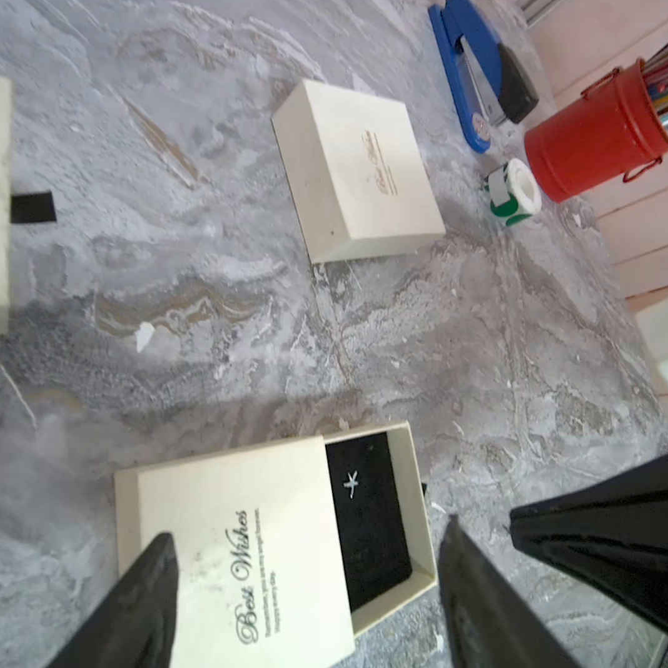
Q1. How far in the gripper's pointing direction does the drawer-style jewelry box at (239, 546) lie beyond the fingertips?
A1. 34 millimeters.

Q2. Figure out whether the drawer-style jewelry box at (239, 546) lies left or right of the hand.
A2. Left.

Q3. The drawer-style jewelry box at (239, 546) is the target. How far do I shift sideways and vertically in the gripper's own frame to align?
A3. Left by 24 millimeters, down by 50 millimeters.

